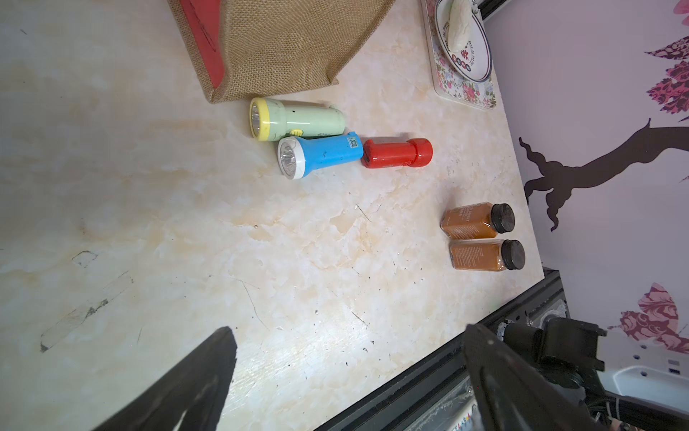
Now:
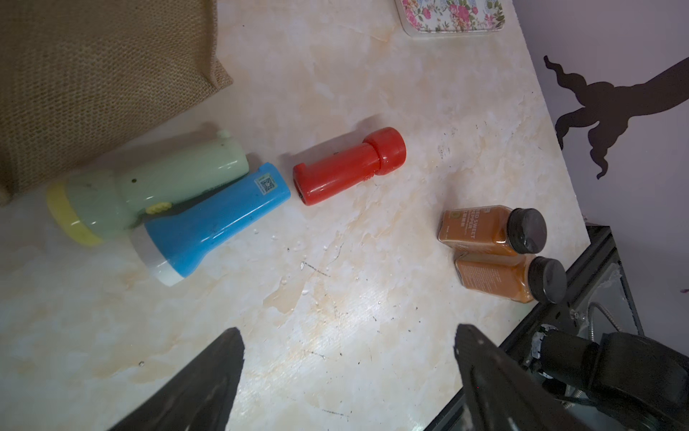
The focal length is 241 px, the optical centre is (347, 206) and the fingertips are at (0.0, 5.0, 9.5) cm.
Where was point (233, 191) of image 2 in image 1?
[336, 139]
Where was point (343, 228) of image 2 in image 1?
[383, 194]
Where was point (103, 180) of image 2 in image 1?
[281, 105]
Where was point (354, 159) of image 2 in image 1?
[401, 149]
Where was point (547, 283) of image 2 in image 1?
[512, 254]
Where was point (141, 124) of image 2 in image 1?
[291, 87]
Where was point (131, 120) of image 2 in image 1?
[289, 83]
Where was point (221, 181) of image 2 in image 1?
[329, 133]
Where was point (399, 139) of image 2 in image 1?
[430, 147]
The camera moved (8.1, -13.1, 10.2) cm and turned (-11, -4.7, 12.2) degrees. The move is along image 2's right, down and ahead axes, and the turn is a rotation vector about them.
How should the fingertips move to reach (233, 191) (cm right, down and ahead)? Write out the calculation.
Same point in image 1: (336, 139)
Lens distortion: small
With the camera's turn undone = (336, 139) rotated by (11, 4.7, -12.2) degrees = (336, 88)
Shift in x = 336 - 233 = 103 px
Pixels from centre = 336 - 347 = -11 px
Depth = (focal length · move right - pixels from centre · move ahead) / shift = (241 · 8.1 - (-11) · 10.2) / 103 = (1952.1 - (-112.2)) / 103 = 2064.3 / 103 = 20.0 cm
Right of the camera = (x - centre x) · depth / focal length = (233 - 347) · 20.0 / 241 = -9.5 cm
Down from the camera = (y - centre y) · depth / focal length = (191 - 206) · 20.0 / 241 = -1.2 cm
From the fingertips = (right, down, depth) - fingertips = (-9.5, -1.2, 20.0) - (0.0, 5.0, 9.5) = (-9.5, -6.2, 10.5) cm
Would the fingertips close on that exact spot? no
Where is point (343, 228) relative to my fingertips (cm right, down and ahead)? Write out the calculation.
Same point in image 1: (383, 194)
Lens distortion: small
With the camera's turn undone = (383, 194) rotated by (11, 4.7, -12.2) degrees = (396, 136)
Shift in y = 136 - 228 = -92 px
Pixels from centre = 136 - 206 = -70 px
Depth = (focal length · move down - pixels from centre · move ahead) / shift = (241 · (-13.1) - (-70) · 10.2) / (-92) = (-3157.1 - (-714)) / (-92) = -2443.1 / (-92) = 26.6 cm
Right of the camera = (x - centre x) · depth / focal length = (343 - 347) · 26.6 / 241 = -0.4 cm
Down from the camera = (y - centre y) · depth / focal length = (228 - 206) · 26.6 / 241 = 2.4 cm
From the fingertips = (right, down, depth) - fingertips = (-0.4, 2.4, 26.6) - (0.0, 5.0, 9.5) = (-0.4, -2.6, 17.1) cm
Would the fingertips close on that exact spot? no
